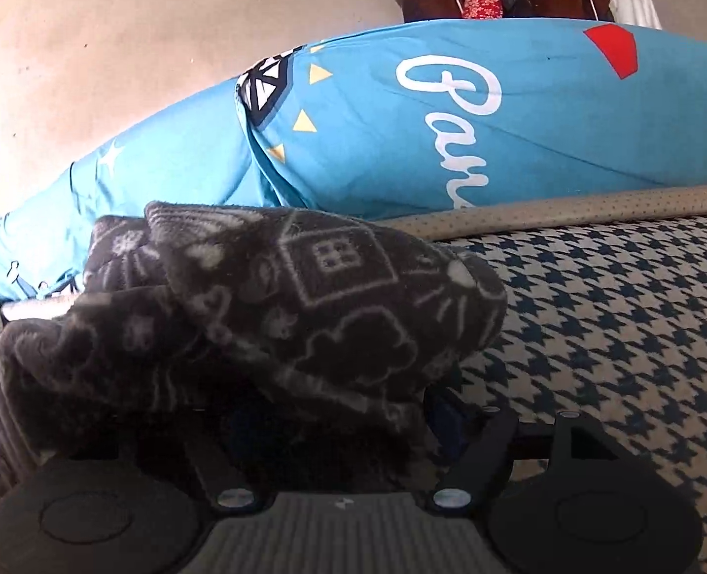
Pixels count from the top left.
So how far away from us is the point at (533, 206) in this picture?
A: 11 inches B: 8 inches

A: 11 inches

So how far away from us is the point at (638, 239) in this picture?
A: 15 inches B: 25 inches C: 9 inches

C: 9 inches

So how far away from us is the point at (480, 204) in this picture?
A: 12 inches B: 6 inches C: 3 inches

A: 12 inches

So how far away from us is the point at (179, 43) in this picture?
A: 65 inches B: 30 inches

B: 30 inches

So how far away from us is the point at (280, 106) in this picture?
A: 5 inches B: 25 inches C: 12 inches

C: 12 inches

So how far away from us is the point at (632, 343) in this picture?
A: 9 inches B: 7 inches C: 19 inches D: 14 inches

B: 7 inches

